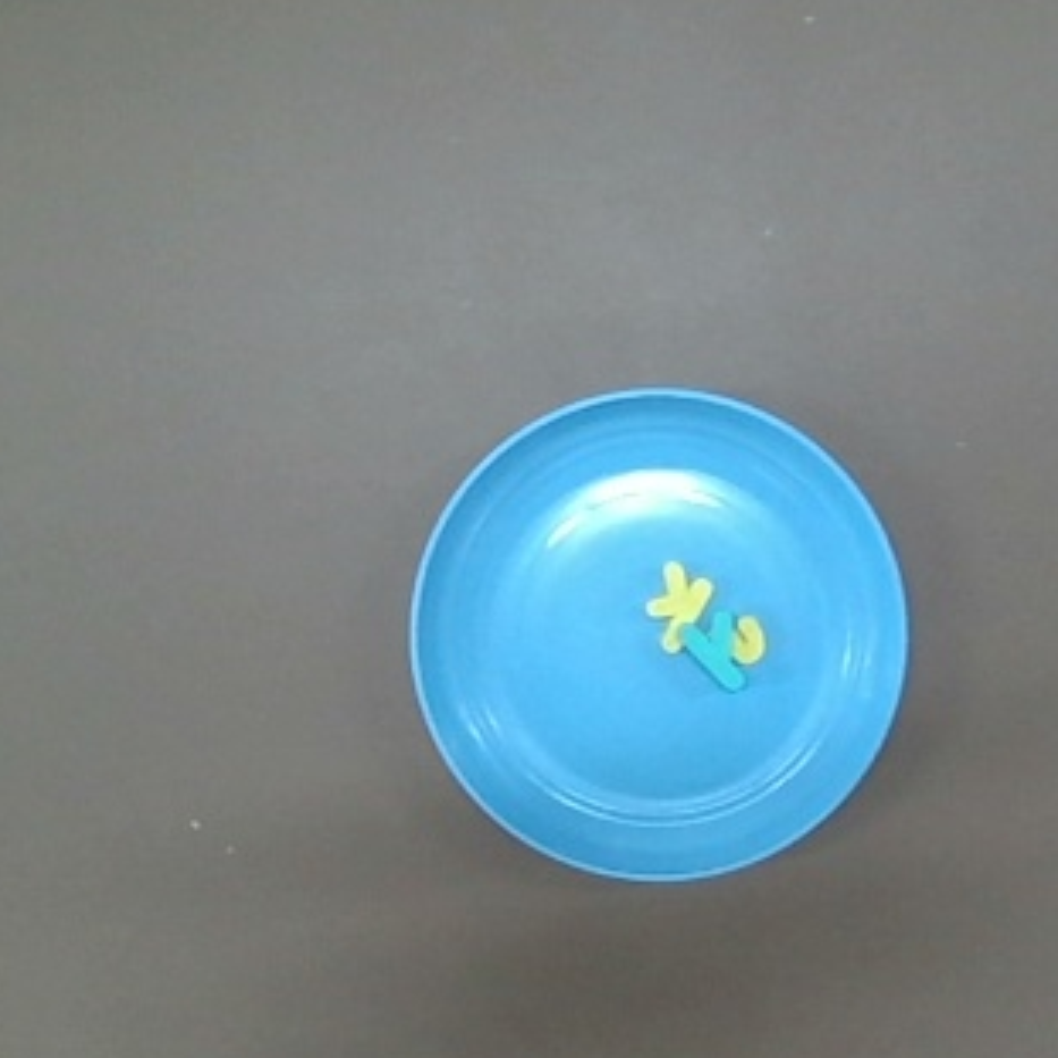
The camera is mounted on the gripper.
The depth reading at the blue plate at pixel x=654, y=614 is 54.1 cm.
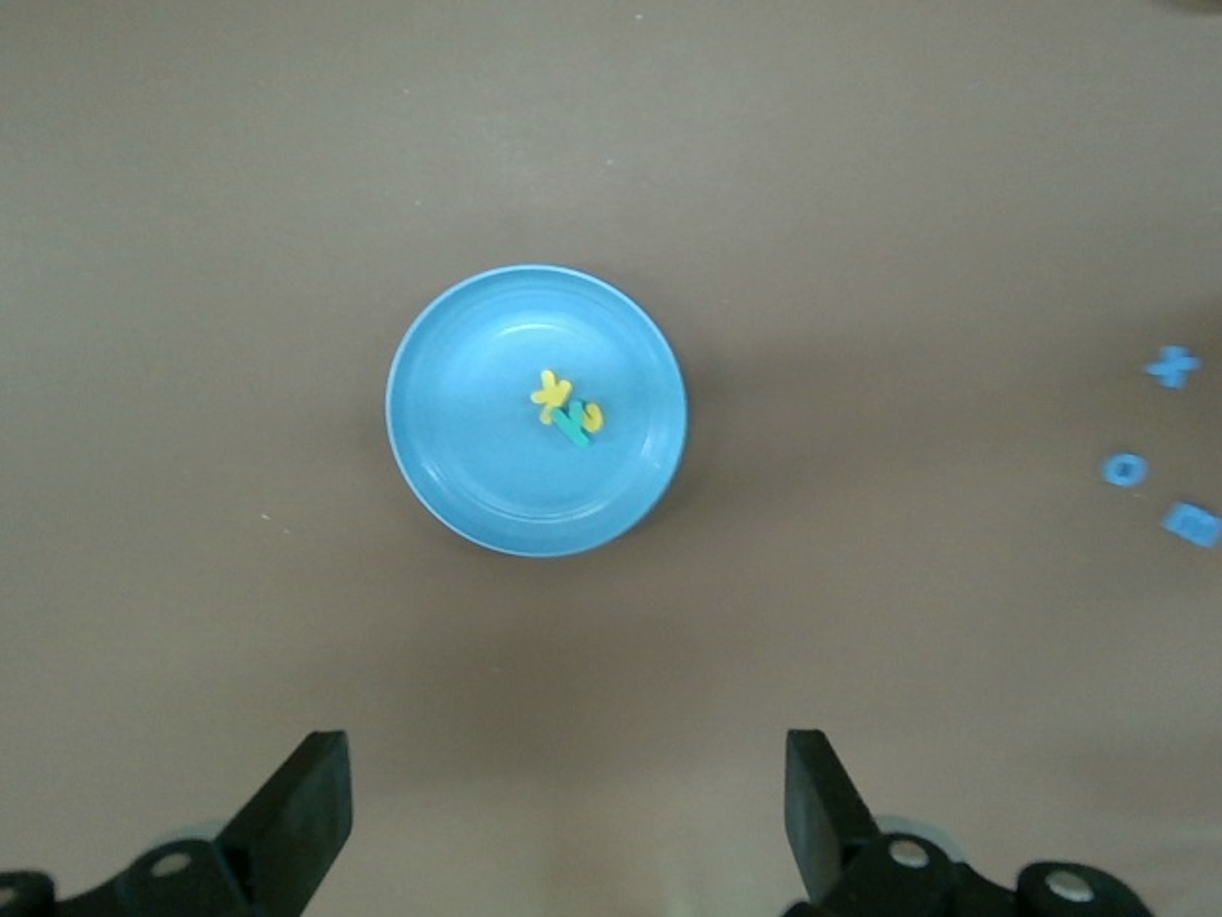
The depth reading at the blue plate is 52.2 cm.
